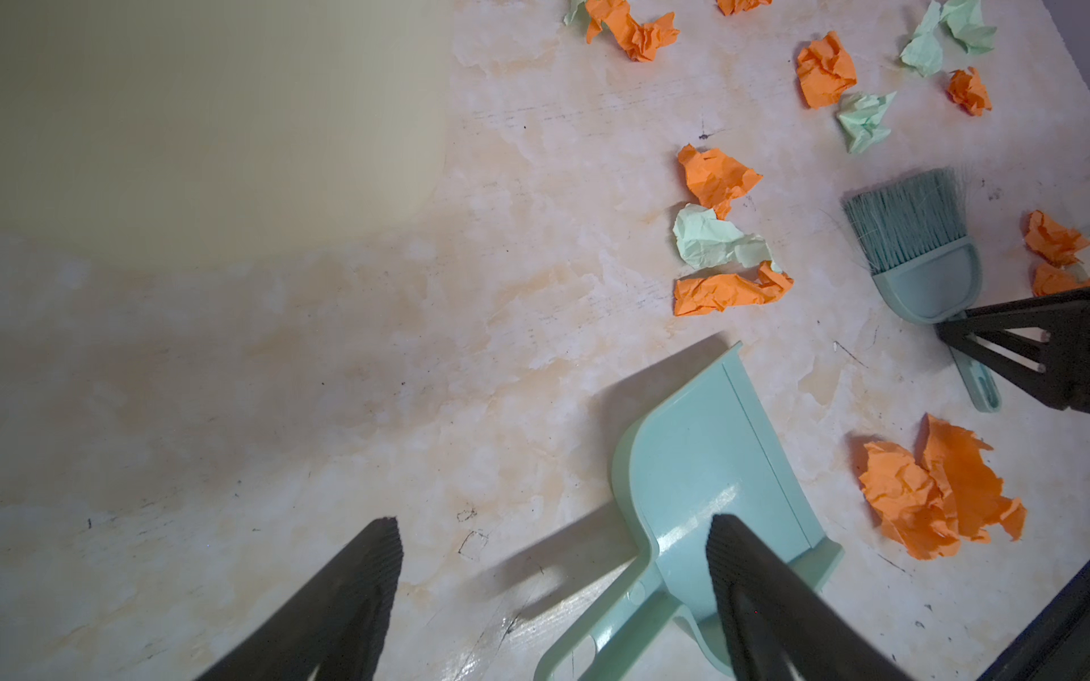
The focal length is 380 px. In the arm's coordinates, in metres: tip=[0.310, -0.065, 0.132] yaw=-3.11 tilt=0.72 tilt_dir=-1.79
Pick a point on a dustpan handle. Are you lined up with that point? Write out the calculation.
Dustpan handle: at (633, 594)
Where the gripper would land if lowered vertically: (498, 475)
Offset right in the image ≈ 0.065 m
Offset up in the image ≈ -0.051 m
Image right, in the arm's axes = (cos(yaw), sin(yaw)) = (cos(-3.11), sin(-3.11)) = (-1.000, -0.032)
Image up, in the arm's axes = (-sin(yaw), cos(yaw)) = (0.032, -1.000)
Move = offset right × image right + offset up × image up = 0.065 × (-1.000, -0.032) + (-0.051) × (0.032, -1.000) = (-0.067, 0.049) m
Goal = tip + move = (0.310, -0.065) + (-0.067, 0.049) = (0.243, -0.016) m
Length of the move = √((-0.067)² + 0.049²) = 0.083 m
Lined up (within 0.02 m)? 0.083 ≥ 0.02, so no
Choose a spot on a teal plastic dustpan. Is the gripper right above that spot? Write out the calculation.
Teal plastic dustpan: at (698, 459)
Where the gripper would land if lowered vertically: (498, 475)
Offset right in the image ≈ 0.128 m
Offset up in the image ≈ 0.004 m
Image right, in the arm's axes = (cos(yaw), sin(yaw)) = (cos(-3.11), sin(-3.11)) = (-1.000, -0.032)
Image up, in the arm's axes = (-sin(yaw), cos(yaw)) = (0.032, -1.000)
Move = offset right × image right + offset up × image up = 0.128 × (-1.000, -0.032) + 0.004 × (0.032, -1.000) = (-0.128, -0.008) m
Goal = tip + move = (0.310, -0.065) + (-0.128, -0.008) = (0.182, -0.073) m
Length of the move = √((-0.128)² + (-0.008)²) = 0.128 m
Lined up (within 0.02 m)? 0.128 ≥ 0.02, so no
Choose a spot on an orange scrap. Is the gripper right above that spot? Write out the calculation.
Orange scrap: at (826, 67)
Where the gripper would land if lowered vertically: (498, 475)
Offset right in the image ≈ 0.273 m
Offset up in the image ≈ 0.304 m
Image right, in the arm's axes = (cos(yaw), sin(yaw)) = (cos(-3.11), sin(-3.11)) = (-1.000, -0.032)
Image up, in the arm's axes = (-sin(yaw), cos(yaw)) = (0.032, -1.000)
Move = offset right × image right + offset up × image up = 0.273 × (-1.000, -0.032) + 0.304 × (0.032, -1.000) = (-0.263, -0.313) m
Goal = tip + move = (0.310, -0.065) + (-0.263, -0.313) = (0.047, -0.378) m
Length of the move = √((-0.263)² + (-0.313)²) = 0.409 m
Lined up (within 0.02 m)? 0.409 ≥ 0.02, so no
